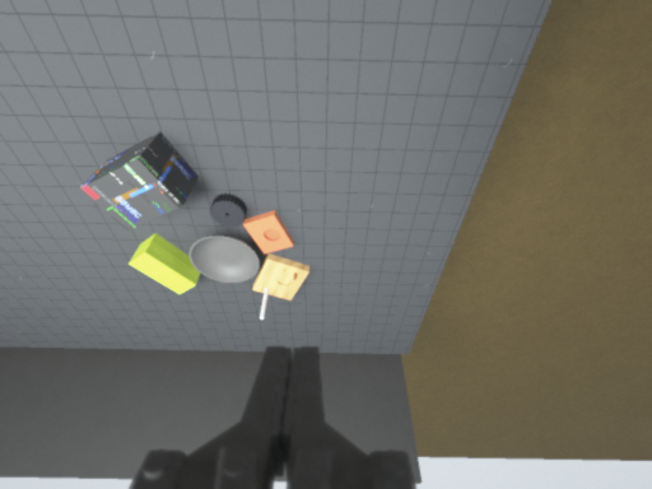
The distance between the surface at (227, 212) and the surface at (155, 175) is 4 inches.
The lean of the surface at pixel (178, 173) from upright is 0°.
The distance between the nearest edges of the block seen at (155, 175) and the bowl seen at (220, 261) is 3 inches.
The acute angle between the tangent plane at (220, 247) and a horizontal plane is 0°.
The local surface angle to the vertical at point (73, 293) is 90°.
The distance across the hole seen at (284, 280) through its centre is 1 inch.
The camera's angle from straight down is 44°.
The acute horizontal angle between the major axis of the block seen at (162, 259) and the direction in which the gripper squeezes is 54°.
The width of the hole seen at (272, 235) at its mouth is 1 inch.
